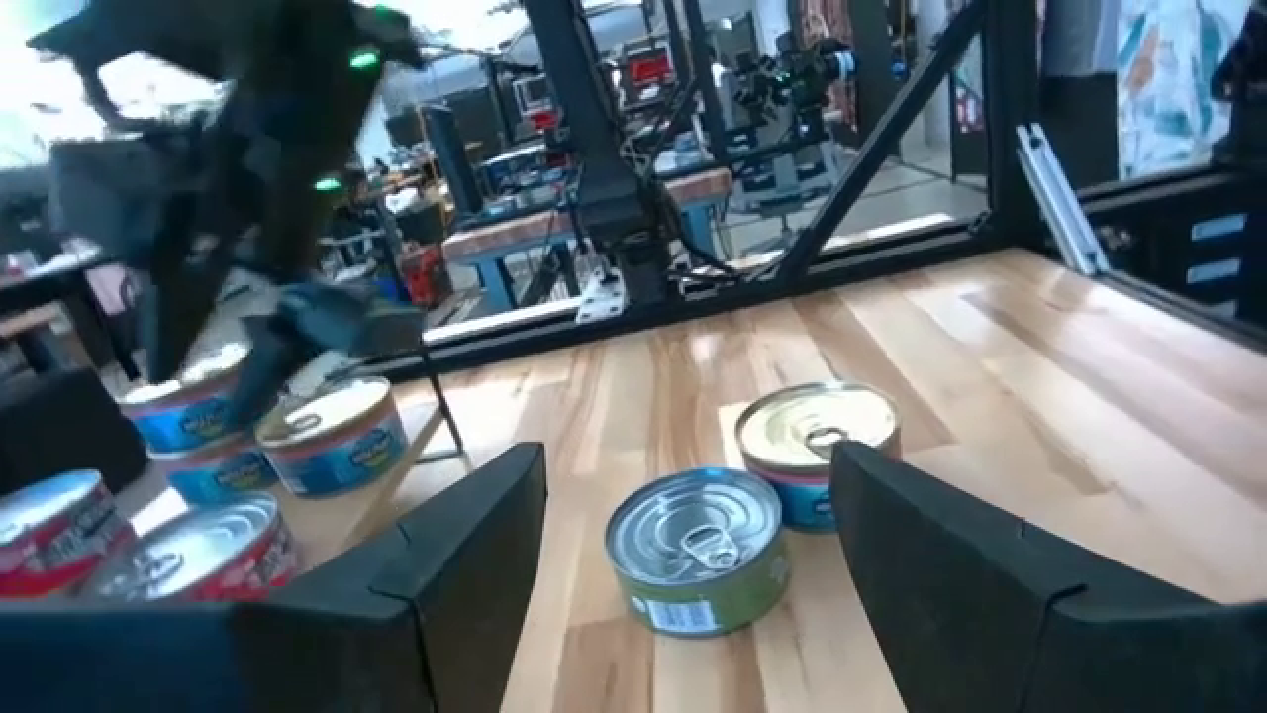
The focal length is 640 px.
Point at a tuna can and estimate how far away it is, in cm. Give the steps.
Position in the image: (697, 553)
Opposite edges: (614, 567), (780, 540)
Span in the image = √((780 − 614)² + (567 − 540)²) = 168 px
Real span ≈ 7.4 cm
Distance = focal length × real span ÷ span in the image = 640 × 7.4 ÷ 168 = 28.2 cm
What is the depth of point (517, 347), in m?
0.69
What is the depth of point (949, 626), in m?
0.07
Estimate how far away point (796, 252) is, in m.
0.64
